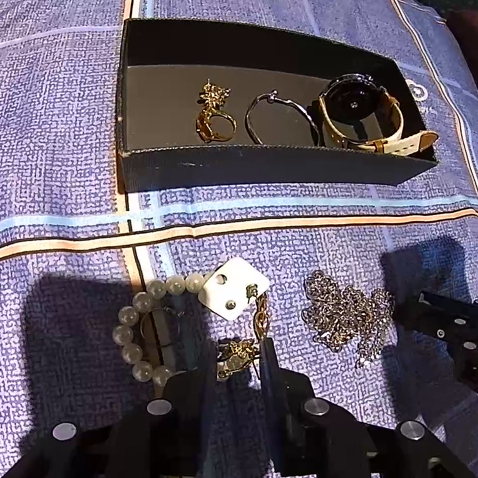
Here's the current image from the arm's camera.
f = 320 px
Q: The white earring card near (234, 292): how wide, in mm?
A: approximately 31 millimetres
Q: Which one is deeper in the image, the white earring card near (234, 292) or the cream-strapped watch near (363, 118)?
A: the cream-strapped watch
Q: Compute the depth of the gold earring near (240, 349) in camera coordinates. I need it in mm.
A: approximately 159 millimetres
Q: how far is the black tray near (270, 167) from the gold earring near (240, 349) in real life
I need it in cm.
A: approximately 9.8 centimetres
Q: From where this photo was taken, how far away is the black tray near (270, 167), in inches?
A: approximately 6.5 inches
